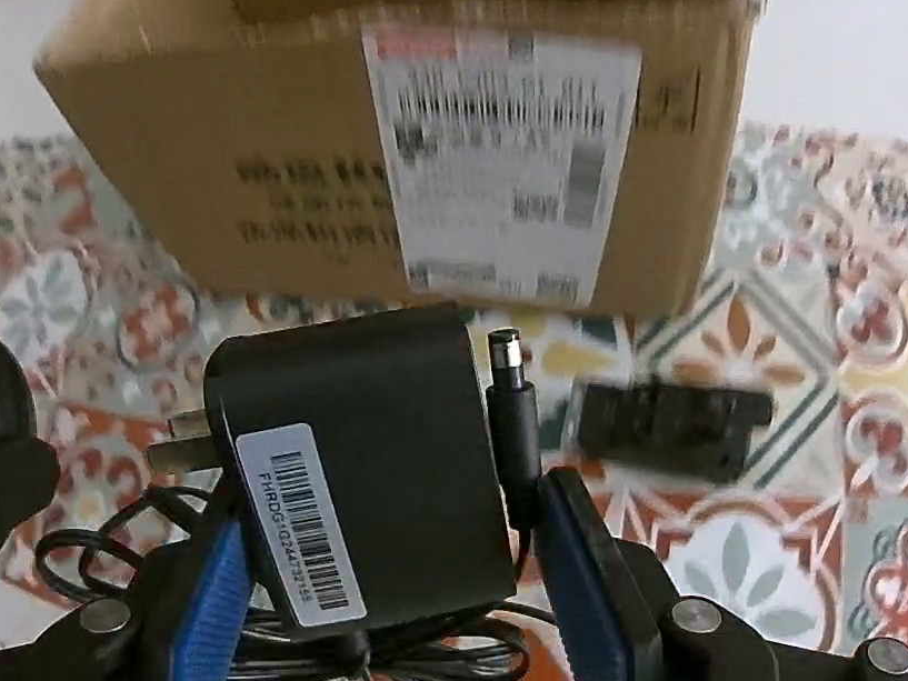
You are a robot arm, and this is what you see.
Sliding the cardboard box at pixel (402,68) over to the black adapter would move it in the image in this vertical direction: down.
In distance from the camera, the black adapter compared with the cardboard box at pixel (402,68) is closer.
